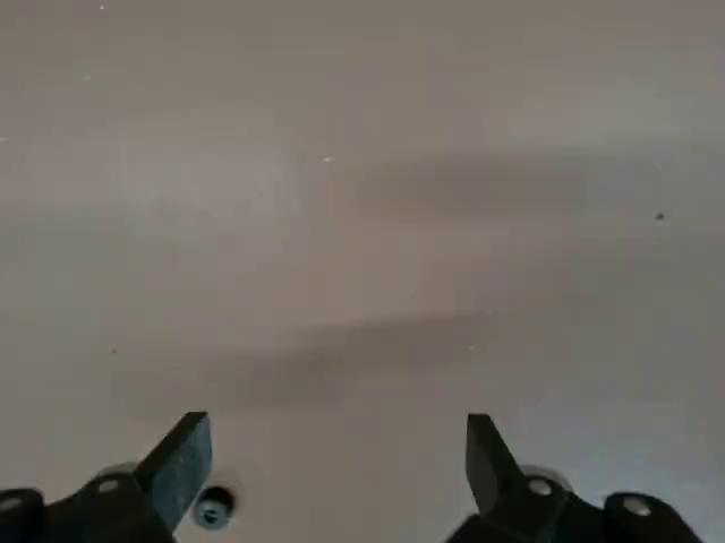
| the surface at (263,190) depth value | 0.224 m |
| the surface at (245,324) distance to camera | 0.238 m |
| d(the surface at (470,169), the surface at (391,353)) | 0.106 m |
| sensor-to-surface at (391,353) distance | 0.241 m |
| depth to the surface at (253,441) | 0.251 m |
